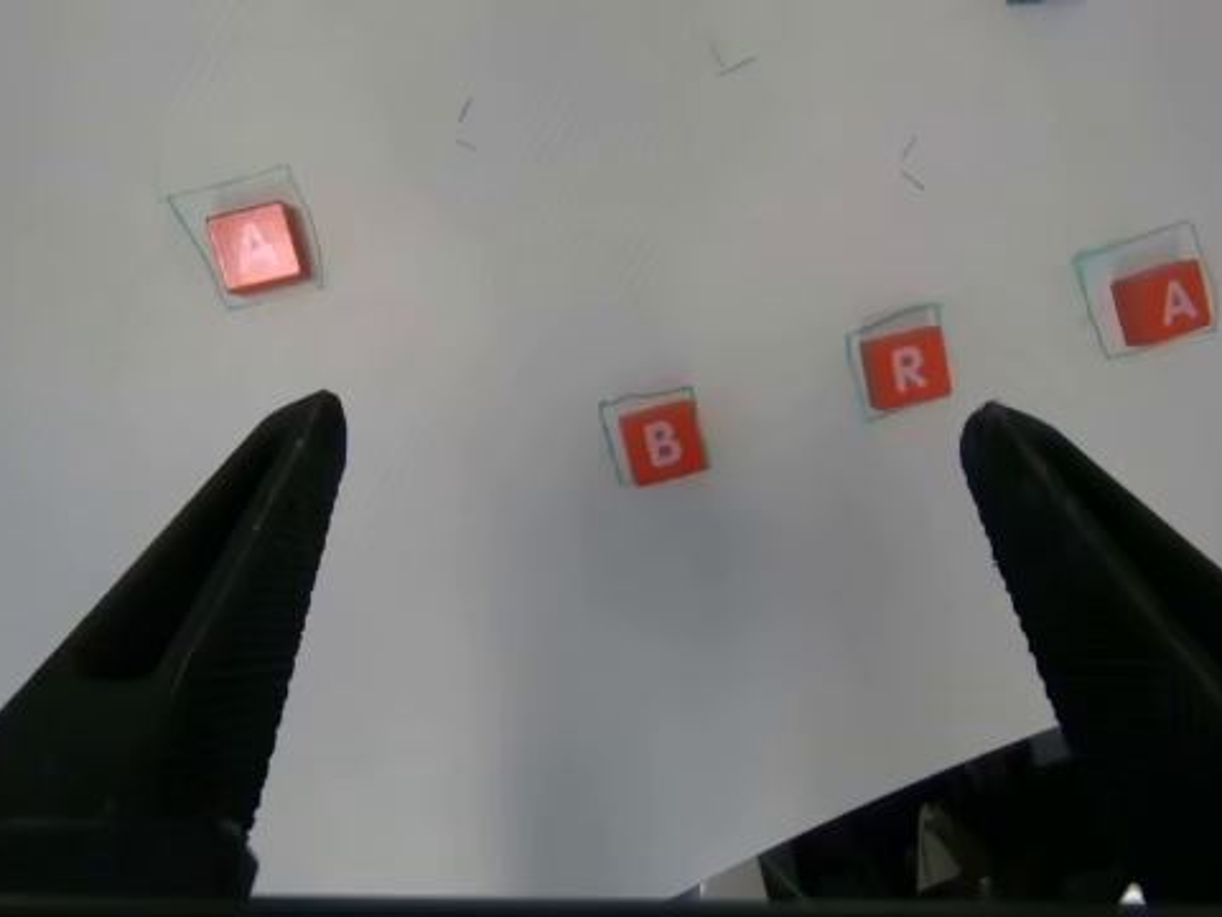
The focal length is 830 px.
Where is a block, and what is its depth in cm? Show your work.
Pixel: (1162, 296)
Edge pixels: (1150, 268), (1174, 338)
Size in pixels = √((1174 - 1150)² + (338 - 268)²) = 74 px
Actual size ≈ 3.2 cm
Depth = focal length × actual size / size in pixels = 830 × 3.2 / 74 = 35.9 cm
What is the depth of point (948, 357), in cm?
35.5
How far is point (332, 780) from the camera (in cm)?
35.5
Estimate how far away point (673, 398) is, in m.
0.35
